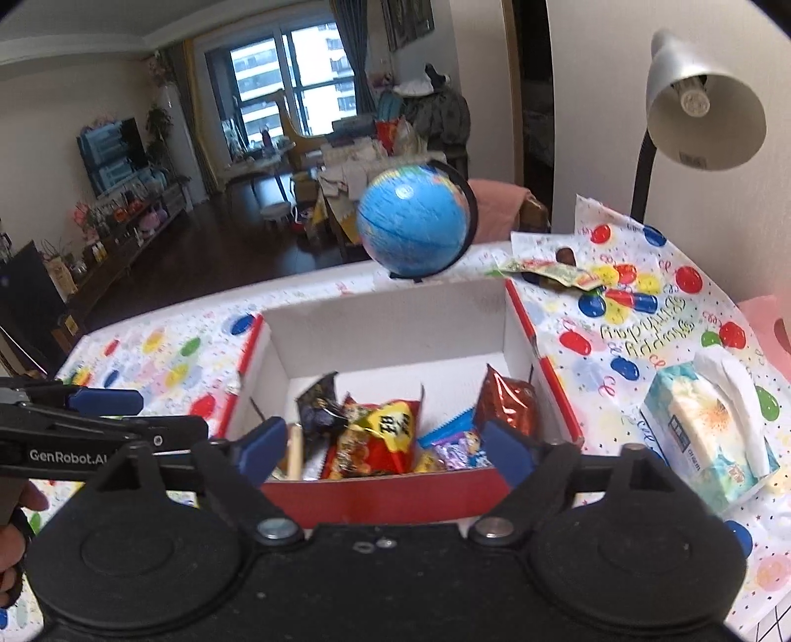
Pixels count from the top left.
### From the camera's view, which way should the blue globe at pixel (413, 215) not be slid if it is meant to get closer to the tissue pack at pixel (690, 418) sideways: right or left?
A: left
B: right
A

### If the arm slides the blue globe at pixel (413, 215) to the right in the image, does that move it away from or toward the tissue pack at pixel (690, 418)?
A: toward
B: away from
A

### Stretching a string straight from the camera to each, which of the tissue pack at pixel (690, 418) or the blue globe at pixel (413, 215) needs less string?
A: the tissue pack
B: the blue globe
A

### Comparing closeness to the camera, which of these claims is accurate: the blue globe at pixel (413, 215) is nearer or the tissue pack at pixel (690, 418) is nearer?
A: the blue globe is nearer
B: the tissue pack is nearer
B

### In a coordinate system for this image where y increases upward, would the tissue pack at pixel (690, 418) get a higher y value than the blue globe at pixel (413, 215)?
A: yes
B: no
B

